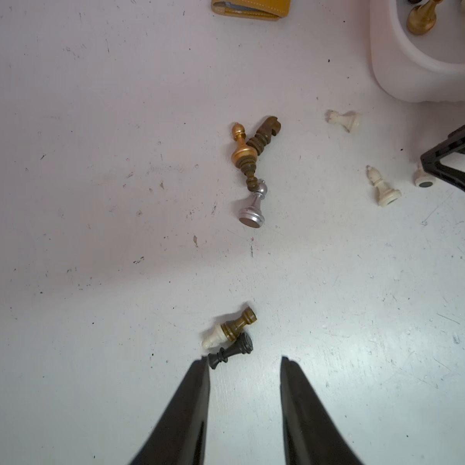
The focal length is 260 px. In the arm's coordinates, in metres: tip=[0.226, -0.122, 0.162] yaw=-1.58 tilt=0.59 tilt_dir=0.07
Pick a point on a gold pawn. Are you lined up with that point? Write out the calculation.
Gold pawn: pixel (423, 18)
Going straight down, the gripper lands at: (250, 306)
Gap right in the picture ≈ 0.167 m
Gap up in the picture ≈ 0.251 m
Picture right, in the arm's axes = (cos(yaw), sin(yaw)) = (cos(-1.58), sin(-1.58)) = (-0.009, -1.000)
Picture up, in the arm's axes = (-sin(yaw), cos(yaw)) = (1.000, -0.009)
Move = gap right · picture right + gap up · picture up = 0.167 · (-0.009, -1.000) + 0.251 · (1.000, -0.009) = (0.249, -0.169) m
New position = tip + move = (0.226, -0.122) + (0.249, -0.169) = (0.475, -0.291) m
Length of the move = √(0.249² + (-0.169)²) = 0.301 m
Lined up (within 0.02 m)? 0.301 ≥ 0.02, so no
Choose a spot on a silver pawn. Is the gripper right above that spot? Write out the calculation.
Silver pawn: pixel (250, 214)
Going straight down, the gripper lands at: (250, 306)
Gap right in the picture ≈ 0.001 m
Gap up in the picture ≈ 0.079 m
Picture right, in the arm's axes = (cos(yaw), sin(yaw)) = (cos(-1.58), sin(-1.58)) = (-0.009, -1.000)
Picture up, in the arm's axes = (-sin(yaw), cos(yaw)) = (1.000, -0.009)
Move = gap right · picture right + gap up · picture up = 0.001 · (-0.009, -1.000) + 0.079 · (1.000, -0.009) = (0.079, -0.002) m
New position = tip + move = (0.226, -0.122) + (0.079, -0.002) = (0.305, -0.124) m
Length of the move = √(0.079² + (-0.002)²) = 0.079 m
Lined up (within 0.02 m)? 0.079 ≥ 0.02, so no
